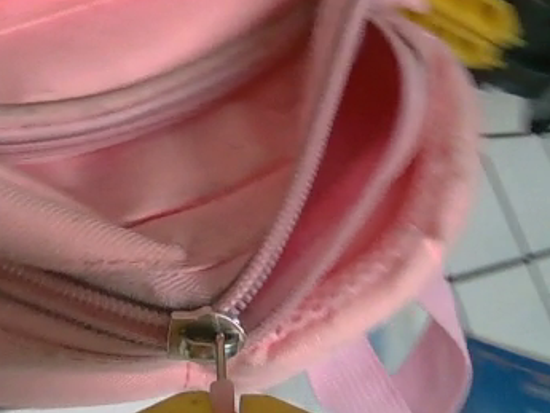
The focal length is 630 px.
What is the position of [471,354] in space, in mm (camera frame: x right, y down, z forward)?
(118, 90, 395)

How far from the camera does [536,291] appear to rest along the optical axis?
18.75 inches

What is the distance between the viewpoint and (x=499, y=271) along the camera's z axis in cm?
45.8

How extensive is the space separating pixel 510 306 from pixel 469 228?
59 mm

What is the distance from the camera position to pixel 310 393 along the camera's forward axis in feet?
1.05

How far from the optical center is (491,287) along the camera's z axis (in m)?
0.45

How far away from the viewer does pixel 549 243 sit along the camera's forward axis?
1.679 feet

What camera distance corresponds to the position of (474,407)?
37.5 centimetres

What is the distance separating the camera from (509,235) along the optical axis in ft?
1.59

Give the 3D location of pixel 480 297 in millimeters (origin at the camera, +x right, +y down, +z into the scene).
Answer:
(136, 60, 435)

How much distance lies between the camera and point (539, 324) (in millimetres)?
463

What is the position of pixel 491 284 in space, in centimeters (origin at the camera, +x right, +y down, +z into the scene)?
(14.7, 5.3, 44.7)

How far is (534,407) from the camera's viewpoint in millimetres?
402
